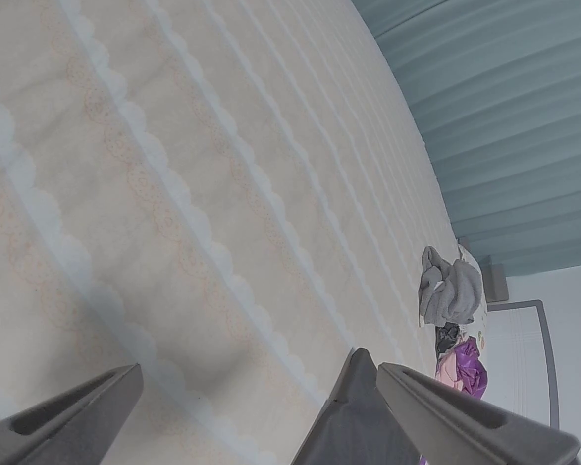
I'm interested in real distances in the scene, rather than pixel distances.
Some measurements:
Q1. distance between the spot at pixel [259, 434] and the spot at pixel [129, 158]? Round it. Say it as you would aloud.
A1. twenty-one centimetres

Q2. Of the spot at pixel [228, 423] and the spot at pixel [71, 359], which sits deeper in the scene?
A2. the spot at pixel [228, 423]

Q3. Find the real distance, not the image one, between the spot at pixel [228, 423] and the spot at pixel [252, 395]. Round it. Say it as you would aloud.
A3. three centimetres

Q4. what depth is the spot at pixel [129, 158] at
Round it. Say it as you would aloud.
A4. thirteen centimetres

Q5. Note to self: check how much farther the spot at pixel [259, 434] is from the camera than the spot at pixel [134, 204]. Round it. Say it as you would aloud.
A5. three centimetres

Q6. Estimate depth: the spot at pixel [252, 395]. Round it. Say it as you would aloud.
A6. sixteen centimetres

